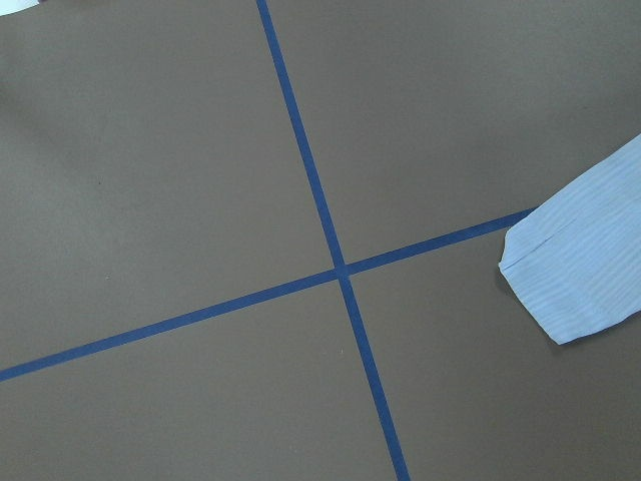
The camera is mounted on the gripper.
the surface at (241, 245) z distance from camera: 438mm.
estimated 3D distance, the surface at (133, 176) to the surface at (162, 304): 133mm.
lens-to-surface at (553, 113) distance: 429mm.
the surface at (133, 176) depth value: 465mm.
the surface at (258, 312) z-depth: 423mm.
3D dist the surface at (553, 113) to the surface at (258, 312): 326mm.
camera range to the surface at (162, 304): 435mm.
